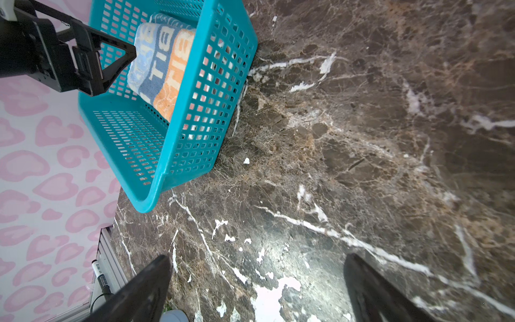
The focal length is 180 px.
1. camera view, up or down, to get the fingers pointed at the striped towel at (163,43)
up
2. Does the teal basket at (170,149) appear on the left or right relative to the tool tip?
left
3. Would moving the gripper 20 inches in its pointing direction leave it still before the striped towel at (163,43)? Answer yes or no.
no
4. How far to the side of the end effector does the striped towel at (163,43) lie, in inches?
6.0 to the left
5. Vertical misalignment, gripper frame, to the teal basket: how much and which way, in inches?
0.8 up
